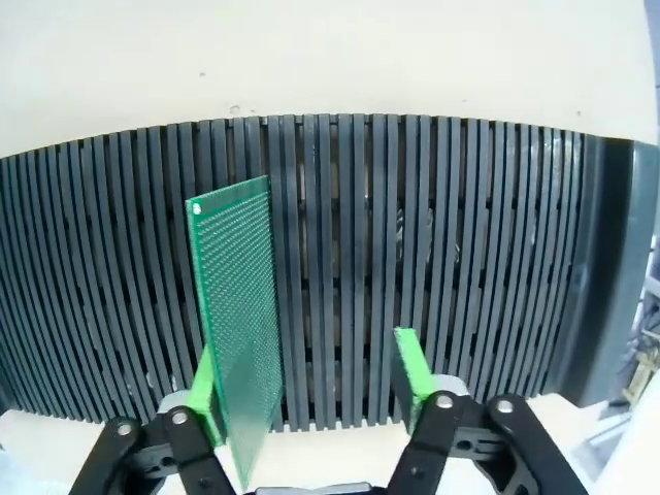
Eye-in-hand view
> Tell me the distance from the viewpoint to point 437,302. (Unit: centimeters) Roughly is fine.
approximately 19 cm
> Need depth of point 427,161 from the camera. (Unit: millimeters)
approximately 168 mm
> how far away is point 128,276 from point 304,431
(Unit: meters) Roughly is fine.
approximately 0.15 m
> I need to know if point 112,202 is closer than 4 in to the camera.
no
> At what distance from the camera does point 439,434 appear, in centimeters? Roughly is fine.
approximately 8 cm
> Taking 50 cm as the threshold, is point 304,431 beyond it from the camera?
no
